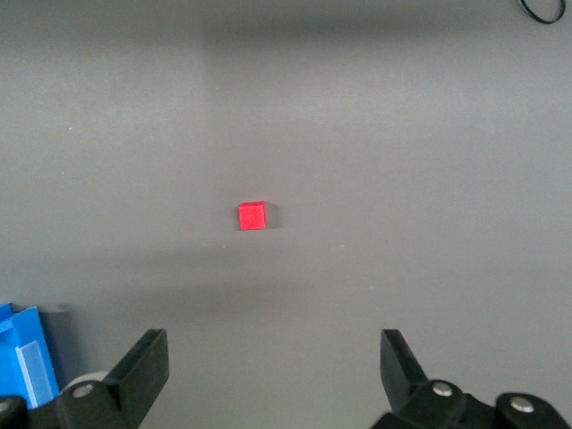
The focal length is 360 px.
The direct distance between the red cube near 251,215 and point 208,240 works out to 9 cm.
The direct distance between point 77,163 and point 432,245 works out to 57 cm.
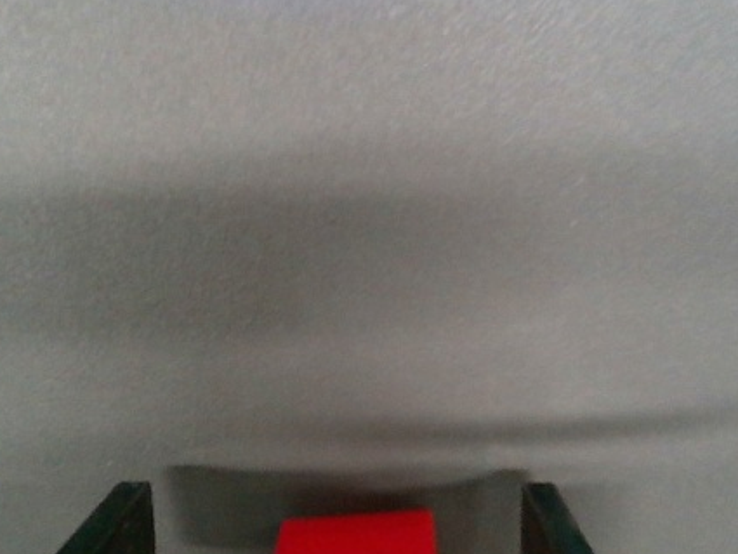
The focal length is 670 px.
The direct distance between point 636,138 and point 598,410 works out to 6 cm.
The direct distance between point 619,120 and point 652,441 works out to 7 cm.
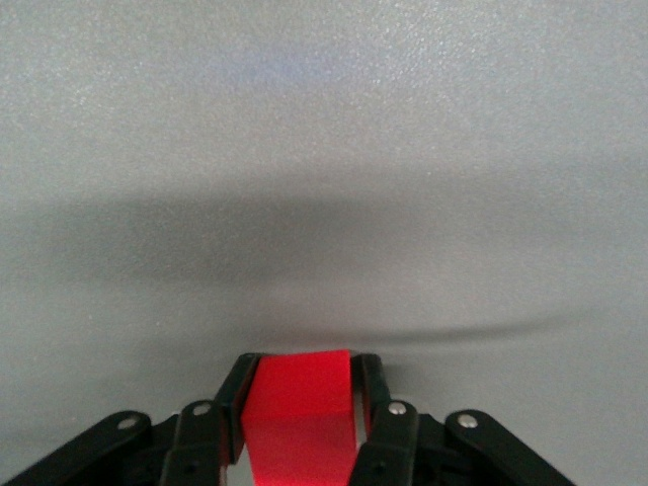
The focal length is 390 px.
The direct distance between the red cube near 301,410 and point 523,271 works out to 9 cm.
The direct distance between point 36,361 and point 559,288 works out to 20 cm.
